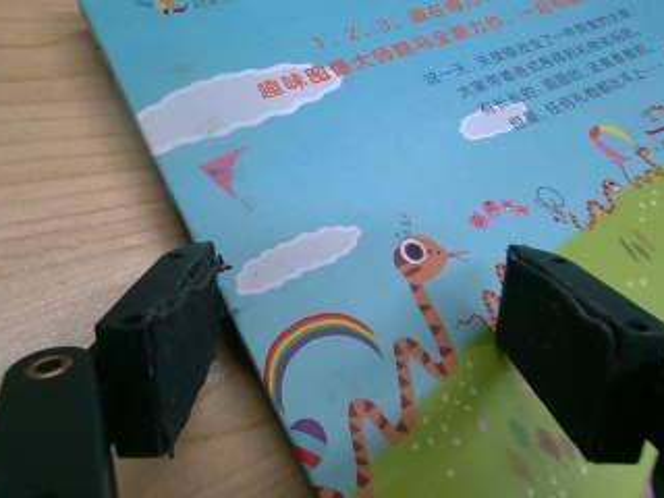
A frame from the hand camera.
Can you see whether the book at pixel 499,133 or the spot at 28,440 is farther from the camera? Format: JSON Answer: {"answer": "book at pixel 499,133"}
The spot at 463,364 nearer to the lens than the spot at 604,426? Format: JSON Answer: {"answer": false}
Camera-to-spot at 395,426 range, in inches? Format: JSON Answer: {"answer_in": 3.3}
